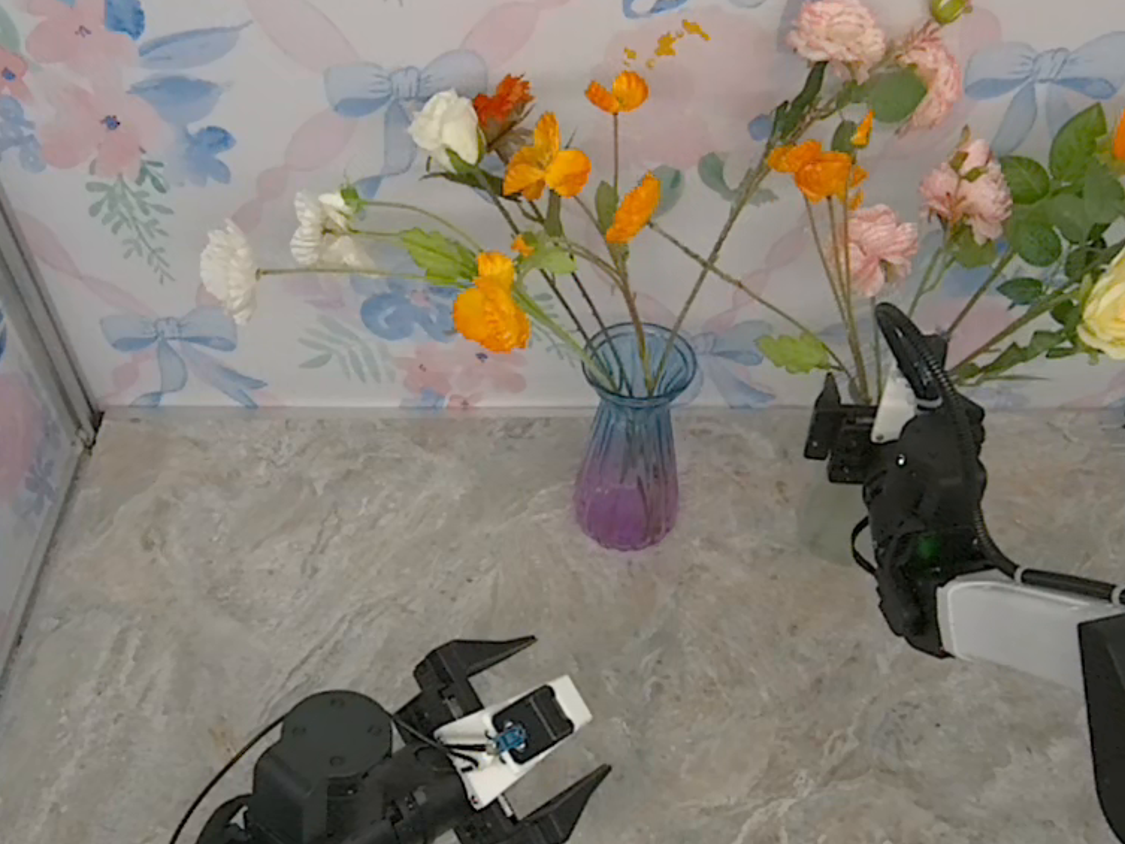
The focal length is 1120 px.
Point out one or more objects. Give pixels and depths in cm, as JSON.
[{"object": "white lisianthus flower stem", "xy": [335, 229], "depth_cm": 81.1}, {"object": "orange-red gerbera flower stem", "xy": [499, 117], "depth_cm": 88.6}, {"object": "white rose flower stem", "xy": [447, 126], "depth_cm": 83.8}, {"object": "blue purple glass vase", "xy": [626, 499], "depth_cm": 108.3}, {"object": "pink carnation flower spray", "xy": [922, 87], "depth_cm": 90.7}]
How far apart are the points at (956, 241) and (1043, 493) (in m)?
0.387
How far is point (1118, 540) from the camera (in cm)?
113.4
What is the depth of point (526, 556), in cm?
111.8
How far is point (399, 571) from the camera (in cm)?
110.6
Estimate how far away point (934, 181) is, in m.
0.890
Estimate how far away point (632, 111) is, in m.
0.859
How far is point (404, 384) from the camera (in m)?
1.239
